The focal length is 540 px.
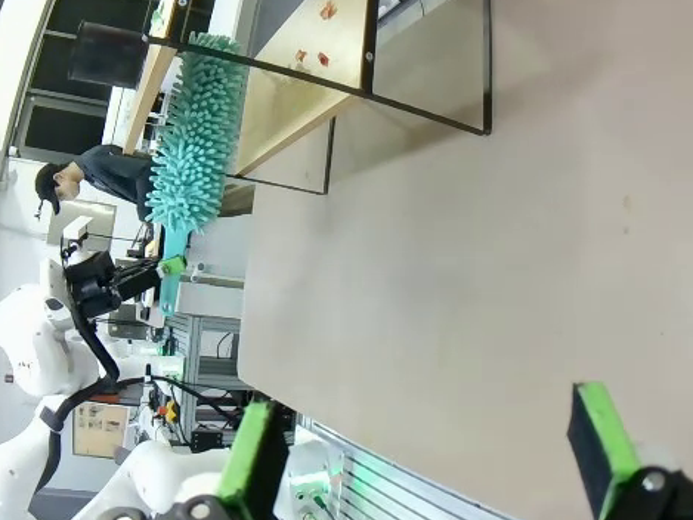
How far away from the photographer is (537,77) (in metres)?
0.493

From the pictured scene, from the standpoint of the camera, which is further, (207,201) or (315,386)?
(315,386)

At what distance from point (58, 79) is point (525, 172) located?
202.37 inches

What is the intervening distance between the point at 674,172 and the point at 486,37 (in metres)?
0.306

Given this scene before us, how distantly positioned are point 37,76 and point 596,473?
17.934 ft

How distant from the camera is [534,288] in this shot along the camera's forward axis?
18.52 inches

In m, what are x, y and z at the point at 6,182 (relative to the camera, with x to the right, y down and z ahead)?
(-3.402, -0.755, 4.523)

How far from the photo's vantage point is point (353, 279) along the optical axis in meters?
0.776

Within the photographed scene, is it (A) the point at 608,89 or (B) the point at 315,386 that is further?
(B) the point at 315,386

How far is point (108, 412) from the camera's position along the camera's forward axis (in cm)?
295.5

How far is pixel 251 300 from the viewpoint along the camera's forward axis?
117.9cm

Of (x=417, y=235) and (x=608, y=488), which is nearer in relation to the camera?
(x=608, y=488)

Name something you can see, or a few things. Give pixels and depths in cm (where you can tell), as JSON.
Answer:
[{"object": "shelf", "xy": [321, 65]}, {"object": "duster", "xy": [195, 129], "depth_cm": 70.1}]

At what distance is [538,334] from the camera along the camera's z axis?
0.458m

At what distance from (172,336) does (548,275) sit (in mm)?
2541

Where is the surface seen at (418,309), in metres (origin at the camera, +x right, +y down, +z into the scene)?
(0.086, 0.059, 0.629)

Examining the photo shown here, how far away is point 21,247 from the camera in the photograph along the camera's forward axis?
468.2cm

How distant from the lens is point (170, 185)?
2.318 feet
